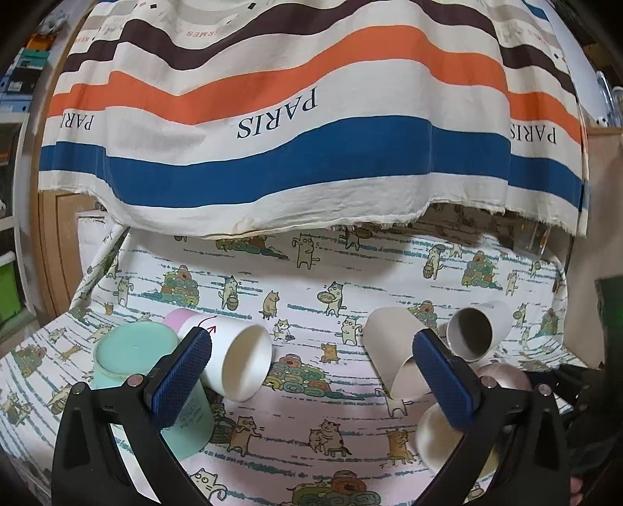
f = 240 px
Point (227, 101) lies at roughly 26.8 centimetres from the camera.
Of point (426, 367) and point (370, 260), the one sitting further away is point (370, 260).
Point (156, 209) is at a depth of 25.6 centimetres.
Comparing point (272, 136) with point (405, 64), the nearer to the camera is point (405, 64).
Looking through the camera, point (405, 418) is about 18.5 centimetres away.
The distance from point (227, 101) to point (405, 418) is 44.0 centimetres.
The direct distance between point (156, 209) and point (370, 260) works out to 29.9 centimetres.
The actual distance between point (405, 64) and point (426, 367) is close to 28.2 centimetres.
